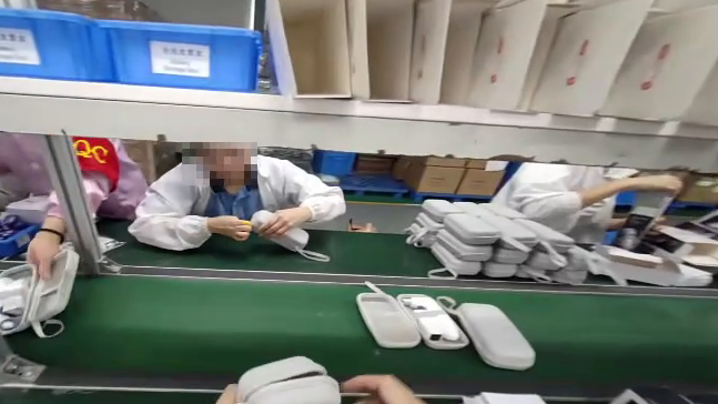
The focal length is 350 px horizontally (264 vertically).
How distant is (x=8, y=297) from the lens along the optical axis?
448 mm

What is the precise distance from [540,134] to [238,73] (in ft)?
0.928

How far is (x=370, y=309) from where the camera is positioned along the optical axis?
27.65 inches

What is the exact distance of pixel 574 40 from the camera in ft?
1.142

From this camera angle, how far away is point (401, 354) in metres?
0.613

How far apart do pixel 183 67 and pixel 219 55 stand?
34 millimetres

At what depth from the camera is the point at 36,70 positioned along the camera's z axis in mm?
264

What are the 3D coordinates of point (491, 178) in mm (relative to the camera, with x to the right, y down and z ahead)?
(1281, -279, 4108)

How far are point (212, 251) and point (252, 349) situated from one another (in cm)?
42.7

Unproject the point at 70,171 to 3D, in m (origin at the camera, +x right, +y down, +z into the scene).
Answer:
(-0.508, -0.081, 0.529)

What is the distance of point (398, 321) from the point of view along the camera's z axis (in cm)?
67.4

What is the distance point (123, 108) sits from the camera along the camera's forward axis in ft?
0.907

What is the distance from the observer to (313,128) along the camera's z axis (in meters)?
0.324

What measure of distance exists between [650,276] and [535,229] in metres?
0.407

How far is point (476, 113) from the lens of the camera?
0.354m

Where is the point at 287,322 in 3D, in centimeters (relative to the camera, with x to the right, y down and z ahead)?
(-13.1, 30.4, 61.6)
